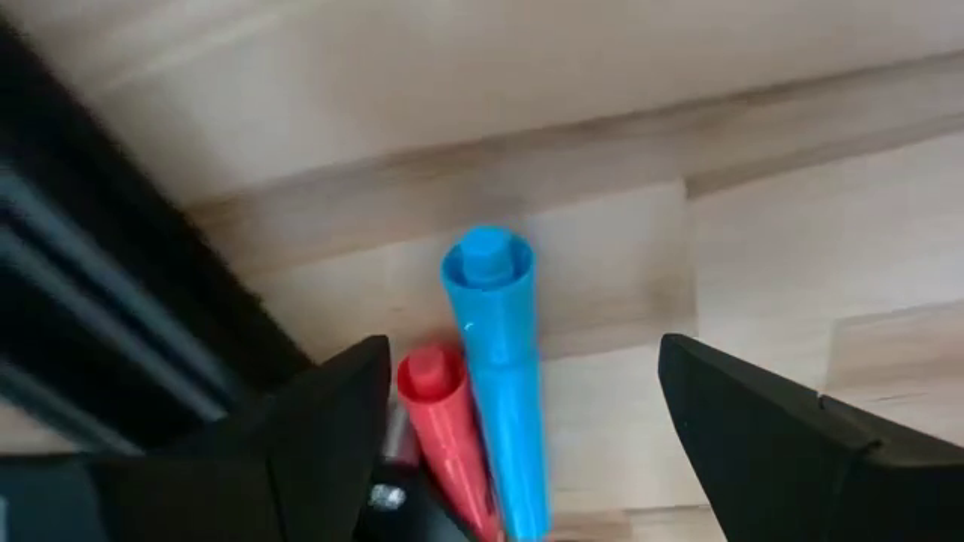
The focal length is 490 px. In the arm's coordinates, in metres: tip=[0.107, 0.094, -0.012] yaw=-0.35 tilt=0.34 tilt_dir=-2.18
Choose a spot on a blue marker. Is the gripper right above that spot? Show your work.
Blue marker: at (497, 375)
Where the gripper would land: (531, 360)
Error right in the image ≈ -0.007 m
Error up in the image ≈ -0.001 m
Image right, in the arm's axes = (cos(yaw), sin(yaw)) = (cos(-0.35), sin(-0.35)) = (0.939, -0.343)
Image up, in the arm's axes = (-sin(yaw), cos(yaw)) = (0.343, 0.939)
Move = error right * image right + error up * image up = -0.007 * (0.939, -0.343) + (-0.001) * (0.343, 0.939) = (-0.007, 0.001) m
Goal = tip + move = (0.107, 0.094) + (-0.007, 0.001) = (0.100, 0.095) m
Distance to move = sqrt((-0.007)^2 + 0.001^2) = 0.007 m
Lined up (within 0.02 m)? 0.007 < 0.02, so yes
